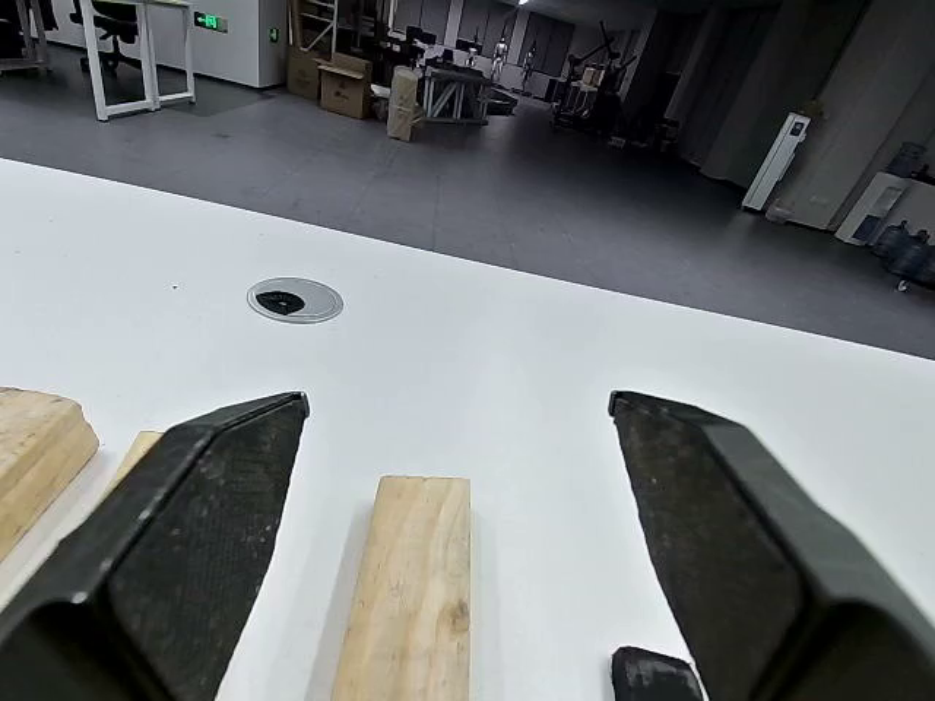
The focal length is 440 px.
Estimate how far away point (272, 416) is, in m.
0.089
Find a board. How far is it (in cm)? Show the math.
Location: (406, 638)
Opposite edges: (355, 589), (469, 589)
Apparent span = 469 - 355 = 114 px
Physical span ≈ 3.5 cm
Distance from the camera = focal length * physical span / apparent span = 440 * 3.5 / 114 = 13.5 cm
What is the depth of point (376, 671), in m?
0.119
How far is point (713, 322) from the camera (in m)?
0.404
